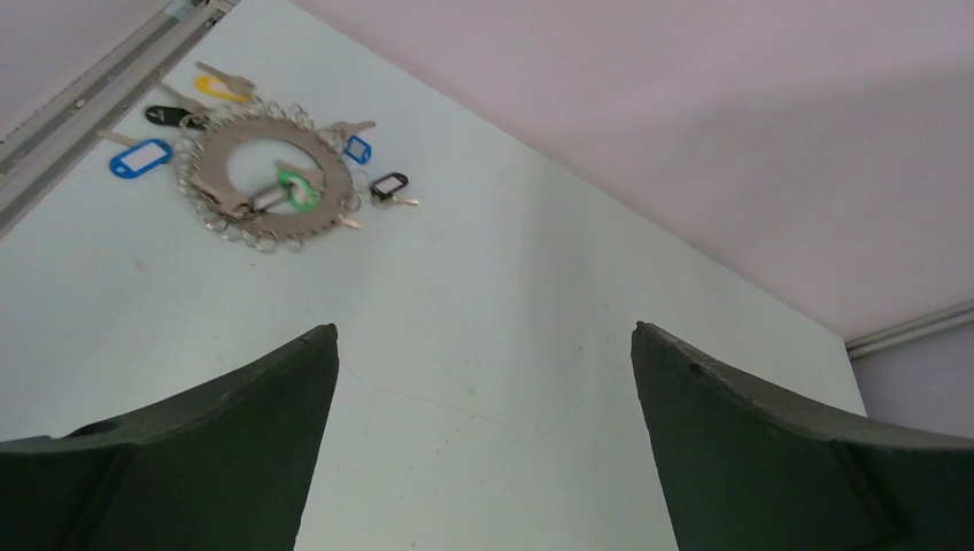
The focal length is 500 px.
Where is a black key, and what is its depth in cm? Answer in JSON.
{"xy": [171, 115], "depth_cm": 42.5}
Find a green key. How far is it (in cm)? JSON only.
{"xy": [301, 189], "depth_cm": 46.0}
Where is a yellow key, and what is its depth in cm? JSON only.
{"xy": [211, 84], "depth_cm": 46.1}
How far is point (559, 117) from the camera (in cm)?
64.4
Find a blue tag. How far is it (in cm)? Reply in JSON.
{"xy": [141, 156], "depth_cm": 39.7}
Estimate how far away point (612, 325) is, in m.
0.60
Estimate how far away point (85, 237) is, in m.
0.35
